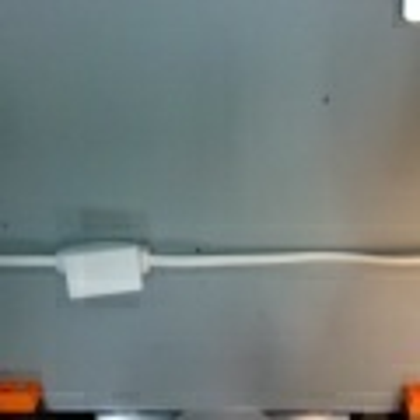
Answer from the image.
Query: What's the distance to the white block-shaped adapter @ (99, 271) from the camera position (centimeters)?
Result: 32.5
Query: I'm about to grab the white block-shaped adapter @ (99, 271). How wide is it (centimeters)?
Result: 3.3
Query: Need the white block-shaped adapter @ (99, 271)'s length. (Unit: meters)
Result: 0.056
